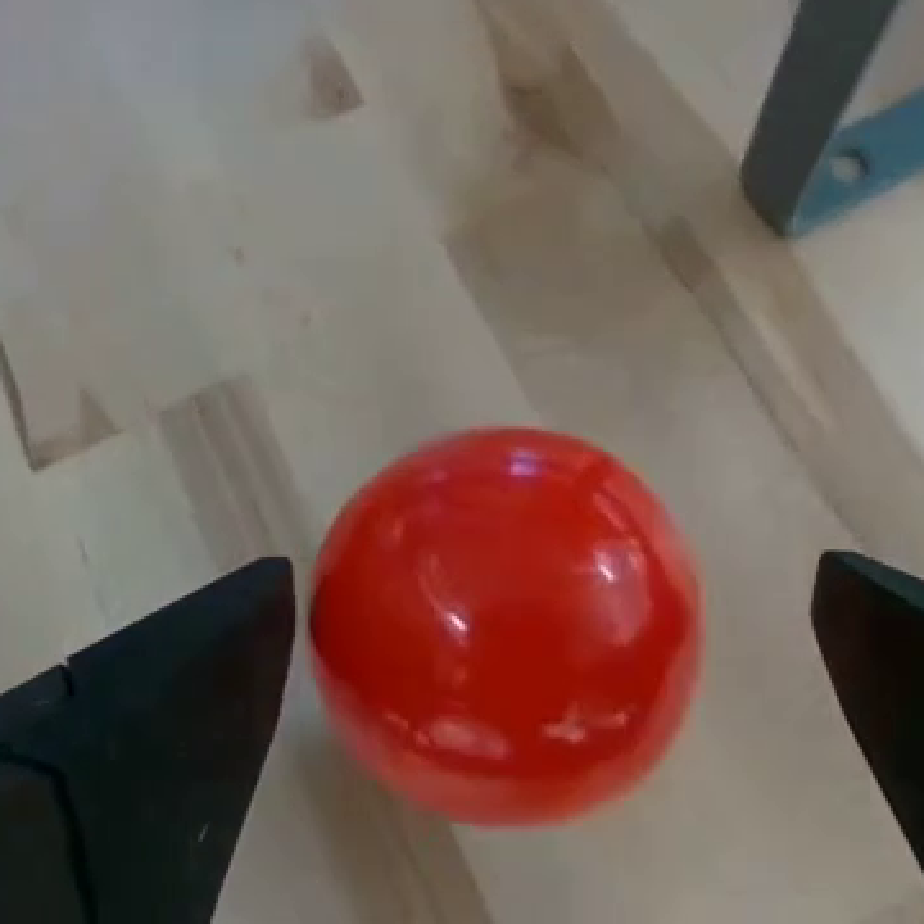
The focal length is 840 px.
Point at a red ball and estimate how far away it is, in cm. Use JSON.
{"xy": [506, 624], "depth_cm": 9.9}
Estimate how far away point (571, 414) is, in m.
0.151
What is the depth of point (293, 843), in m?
0.132
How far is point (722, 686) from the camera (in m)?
0.136
